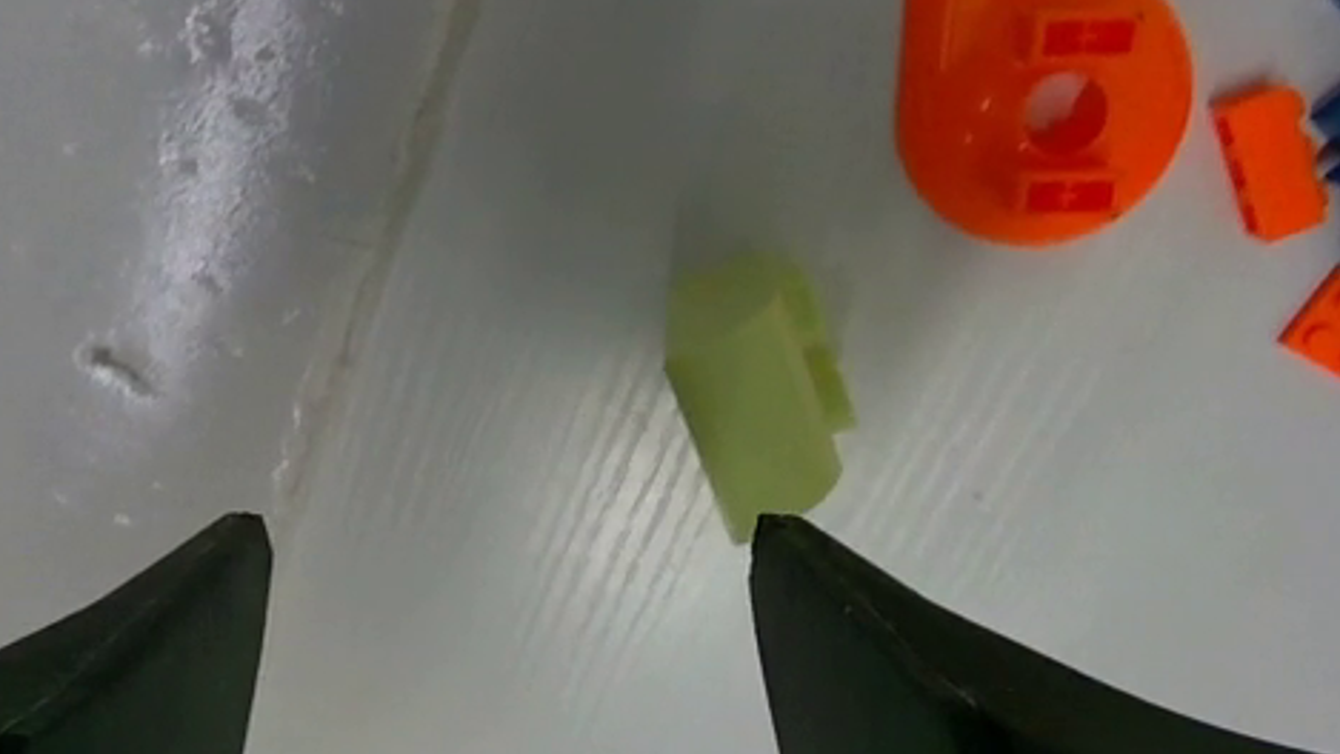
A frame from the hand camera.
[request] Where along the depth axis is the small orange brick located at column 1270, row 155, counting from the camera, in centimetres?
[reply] 18.0 cm
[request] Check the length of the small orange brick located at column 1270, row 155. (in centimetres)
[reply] 2.5 cm
